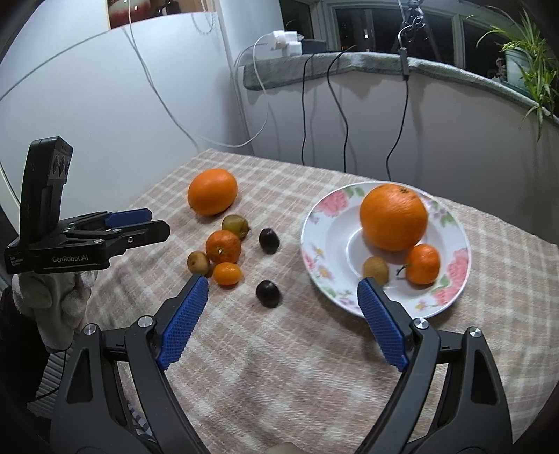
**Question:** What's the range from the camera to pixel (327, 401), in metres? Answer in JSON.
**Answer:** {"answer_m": 0.117}

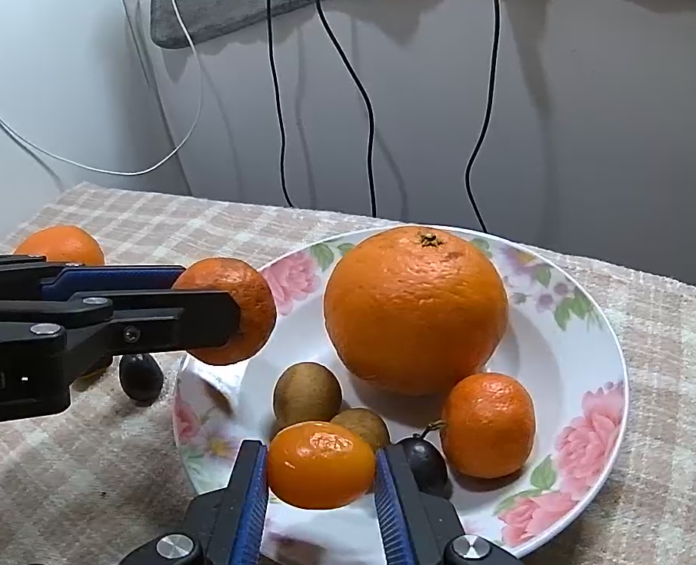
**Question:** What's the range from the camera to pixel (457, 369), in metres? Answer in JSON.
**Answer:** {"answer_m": 0.170}

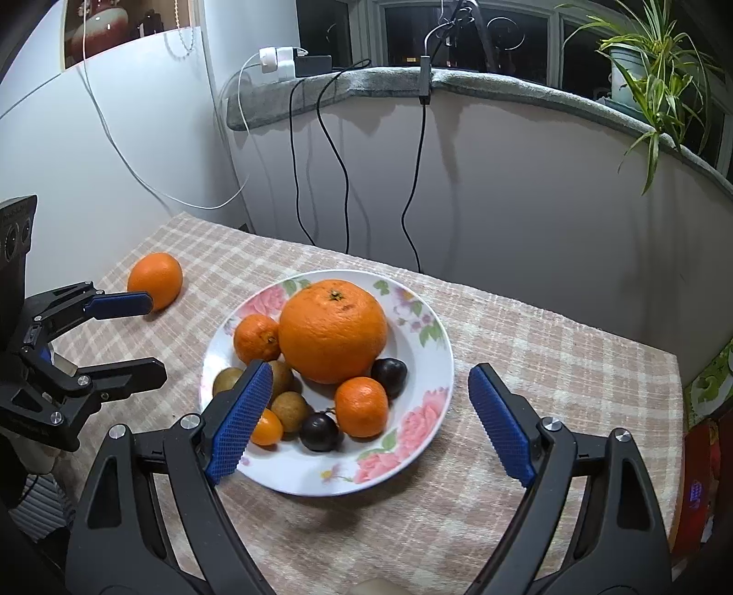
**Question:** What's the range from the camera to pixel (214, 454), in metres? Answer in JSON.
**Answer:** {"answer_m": 0.060}

